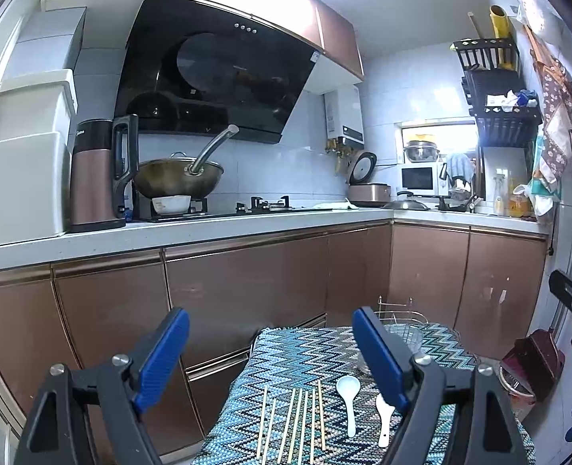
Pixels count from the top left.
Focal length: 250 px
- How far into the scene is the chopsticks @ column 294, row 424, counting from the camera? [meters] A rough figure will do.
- Maybe 0.34 meters.
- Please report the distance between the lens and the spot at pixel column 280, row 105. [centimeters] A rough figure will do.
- 115 centimeters.
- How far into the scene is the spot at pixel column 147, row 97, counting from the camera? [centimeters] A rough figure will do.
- That's 73 centimeters.
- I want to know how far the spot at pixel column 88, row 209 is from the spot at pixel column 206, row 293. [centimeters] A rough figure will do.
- About 35 centimeters.
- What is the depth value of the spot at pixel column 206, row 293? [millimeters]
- It's 564 millimeters away.
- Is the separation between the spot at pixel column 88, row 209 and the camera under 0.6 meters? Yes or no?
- Yes
